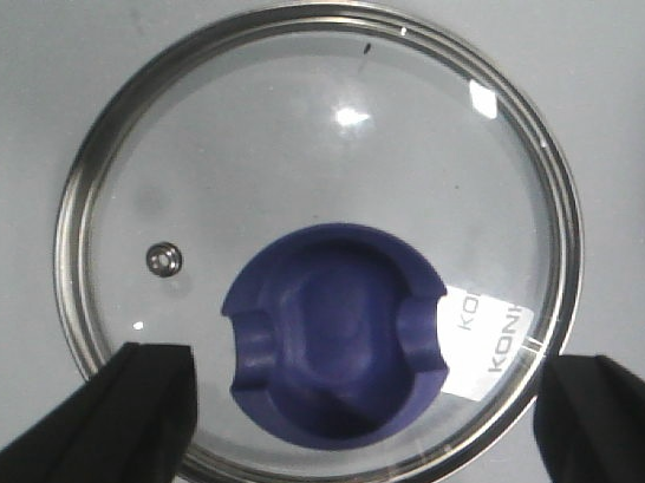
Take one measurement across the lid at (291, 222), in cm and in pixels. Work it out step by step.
Actual size: about 17.2 cm
Edge pixels: (141, 70), (500, 434)
Apparent size = sqrt((500 - 141)^2 + (434 - 70)^2) = 511 px
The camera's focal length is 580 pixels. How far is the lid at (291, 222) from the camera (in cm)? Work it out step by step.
Distance = focal length * actual size / apparent size = 580 * 17.2 / 511 = 19.5 cm
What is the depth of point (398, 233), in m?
0.197
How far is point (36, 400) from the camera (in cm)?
19.6
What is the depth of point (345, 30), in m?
0.178
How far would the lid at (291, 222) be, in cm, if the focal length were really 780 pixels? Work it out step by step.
Distance = focal length * actual size / apparent size = 780 * 17.2 / 511 = 26.3 cm
